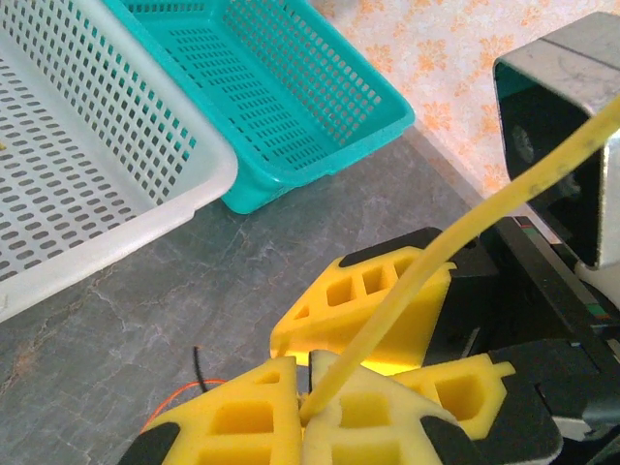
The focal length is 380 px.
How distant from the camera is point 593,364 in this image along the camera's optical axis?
9.0cm

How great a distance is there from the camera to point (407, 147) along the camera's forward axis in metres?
0.602

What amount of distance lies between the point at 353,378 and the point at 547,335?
6.6 cm

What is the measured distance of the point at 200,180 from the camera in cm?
29.0

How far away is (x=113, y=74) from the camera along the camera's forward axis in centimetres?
31.0

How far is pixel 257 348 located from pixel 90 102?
0.257 metres

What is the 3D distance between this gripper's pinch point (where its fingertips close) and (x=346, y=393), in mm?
24

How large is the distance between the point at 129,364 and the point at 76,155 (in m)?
0.189

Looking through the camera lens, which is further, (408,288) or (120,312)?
(120,312)

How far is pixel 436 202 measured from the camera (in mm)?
556

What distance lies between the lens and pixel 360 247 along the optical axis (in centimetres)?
43.9

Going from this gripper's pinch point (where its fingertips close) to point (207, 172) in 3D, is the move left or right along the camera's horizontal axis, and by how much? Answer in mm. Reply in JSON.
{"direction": "left", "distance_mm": 73}

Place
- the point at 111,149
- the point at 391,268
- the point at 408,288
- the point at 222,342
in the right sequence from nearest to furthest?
1. the point at 408,288
2. the point at 391,268
3. the point at 222,342
4. the point at 111,149

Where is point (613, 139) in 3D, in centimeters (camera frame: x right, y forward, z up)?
(5.7, 7.0, 1.8)

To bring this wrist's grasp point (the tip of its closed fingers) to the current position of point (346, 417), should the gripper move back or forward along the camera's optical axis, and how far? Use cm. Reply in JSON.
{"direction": "back", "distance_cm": 2.4}

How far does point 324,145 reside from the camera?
0.502 m

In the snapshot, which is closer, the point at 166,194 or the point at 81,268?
the point at 81,268

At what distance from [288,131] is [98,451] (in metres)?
0.379

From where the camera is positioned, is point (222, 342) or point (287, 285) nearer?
point (222, 342)

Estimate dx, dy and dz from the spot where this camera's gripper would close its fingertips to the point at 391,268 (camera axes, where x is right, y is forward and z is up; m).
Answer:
(0.028, 0.034, 0.023)

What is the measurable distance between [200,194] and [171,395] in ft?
0.486

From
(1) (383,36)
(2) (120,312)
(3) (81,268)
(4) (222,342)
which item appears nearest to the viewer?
(3) (81,268)

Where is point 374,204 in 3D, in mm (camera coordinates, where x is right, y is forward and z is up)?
(89, 490, 37)

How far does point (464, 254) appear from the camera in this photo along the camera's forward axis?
0.127 metres

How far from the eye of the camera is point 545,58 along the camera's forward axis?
0.082 metres

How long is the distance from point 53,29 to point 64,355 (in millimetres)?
270

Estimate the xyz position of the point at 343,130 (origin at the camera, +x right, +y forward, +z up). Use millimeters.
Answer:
(49, 491, 133)
